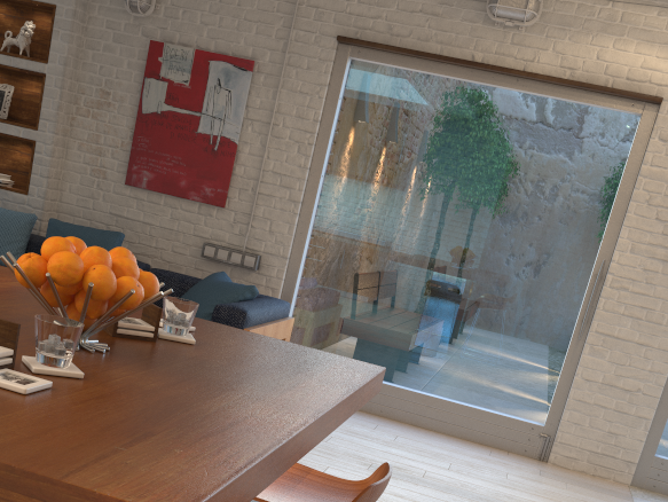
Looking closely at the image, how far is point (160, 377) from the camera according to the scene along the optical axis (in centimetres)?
200

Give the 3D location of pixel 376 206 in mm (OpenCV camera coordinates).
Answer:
(276, -276, 6915)

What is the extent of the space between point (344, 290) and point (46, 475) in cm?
573

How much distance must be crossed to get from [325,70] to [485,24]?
1015 mm

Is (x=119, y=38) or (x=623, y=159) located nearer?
(x=623, y=159)

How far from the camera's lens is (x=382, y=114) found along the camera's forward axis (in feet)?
22.7

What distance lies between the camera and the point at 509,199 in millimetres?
6742

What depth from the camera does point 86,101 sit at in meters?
7.23

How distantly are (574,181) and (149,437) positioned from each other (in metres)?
5.47

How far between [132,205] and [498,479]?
126 inches

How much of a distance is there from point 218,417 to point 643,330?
5.17 meters

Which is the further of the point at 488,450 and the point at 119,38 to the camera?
the point at 119,38

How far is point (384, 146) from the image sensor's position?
22.7 ft

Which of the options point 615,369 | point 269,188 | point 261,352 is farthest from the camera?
point 269,188

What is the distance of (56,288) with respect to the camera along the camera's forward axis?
2.03 meters

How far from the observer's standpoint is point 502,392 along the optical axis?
674 cm

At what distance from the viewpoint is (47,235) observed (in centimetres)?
670

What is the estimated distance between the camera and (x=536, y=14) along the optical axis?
21.4 ft

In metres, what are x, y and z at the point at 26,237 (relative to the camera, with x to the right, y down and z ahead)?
(-2.06, -0.10, 6.76)

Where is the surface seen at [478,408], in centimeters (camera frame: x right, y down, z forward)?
(97, 104, 671)

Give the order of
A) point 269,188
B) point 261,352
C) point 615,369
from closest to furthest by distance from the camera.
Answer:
point 261,352 < point 615,369 < point 269,188

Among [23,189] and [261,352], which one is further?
[23,189]

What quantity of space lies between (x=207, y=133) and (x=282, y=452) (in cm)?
547
